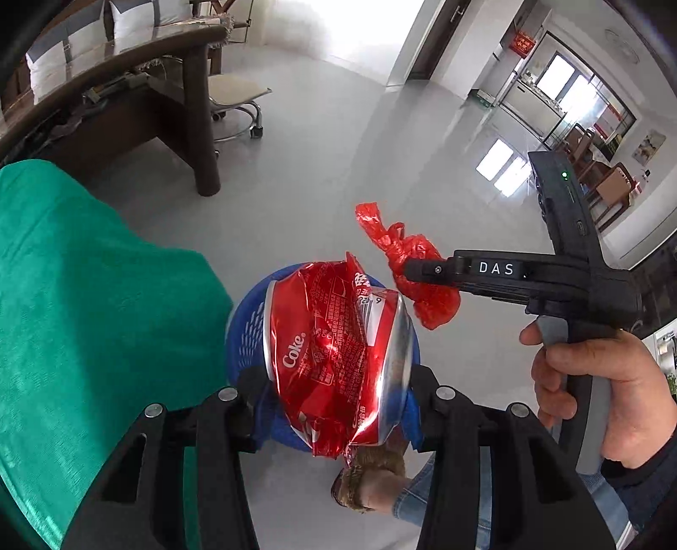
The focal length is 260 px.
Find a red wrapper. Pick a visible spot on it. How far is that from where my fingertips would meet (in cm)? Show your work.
Where the fingertips would meet: at (337, 351), depth ≈ 13.1 cm
Red wrapper: at (330, 327), depth ≈ 9.0 cm
Forward = object depth - fingertip depth = 9.0 - 13.1 = -4.1 cm
Right of the fingertips ≈ -0.2 cm
Down from the fingertips ≈ -1.9 cm
Straight-line distance = √(forward² + right² + down²) = √((-4.1)² + (-0.2)² + (-1.9)²) = 4.5 cm
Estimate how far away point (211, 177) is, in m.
0.624
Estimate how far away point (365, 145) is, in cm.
100.5
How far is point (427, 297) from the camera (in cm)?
18.2
